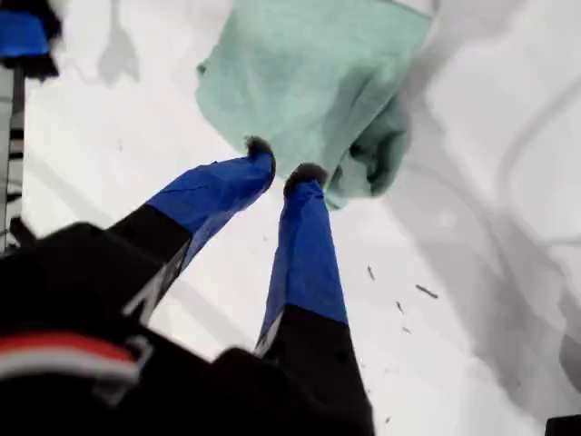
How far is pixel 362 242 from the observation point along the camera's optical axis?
0.361m

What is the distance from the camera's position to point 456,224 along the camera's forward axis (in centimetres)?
31.4

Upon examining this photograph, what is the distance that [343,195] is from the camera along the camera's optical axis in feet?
1.160

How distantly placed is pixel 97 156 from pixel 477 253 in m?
0.483

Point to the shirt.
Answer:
[309, 90]

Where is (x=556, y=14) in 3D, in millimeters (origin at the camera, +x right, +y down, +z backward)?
(153, -116, -255)

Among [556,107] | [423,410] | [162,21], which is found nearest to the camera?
[556,107]

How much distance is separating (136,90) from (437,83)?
1.164 feet

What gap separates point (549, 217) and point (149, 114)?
413mm

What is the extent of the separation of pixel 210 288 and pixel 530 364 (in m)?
0.307

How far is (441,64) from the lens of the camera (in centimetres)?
30.0

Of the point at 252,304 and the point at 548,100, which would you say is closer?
the point at 548,100

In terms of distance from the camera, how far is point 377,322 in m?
0.362

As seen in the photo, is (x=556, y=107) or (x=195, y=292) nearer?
(x=556, y=107)

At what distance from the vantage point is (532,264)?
0.289 m

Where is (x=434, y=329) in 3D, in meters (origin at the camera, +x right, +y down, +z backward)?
(0.109, 0.083, -0.334)

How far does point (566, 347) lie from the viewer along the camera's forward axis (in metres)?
0.283

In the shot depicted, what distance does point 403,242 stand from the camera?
34.0 centimetres
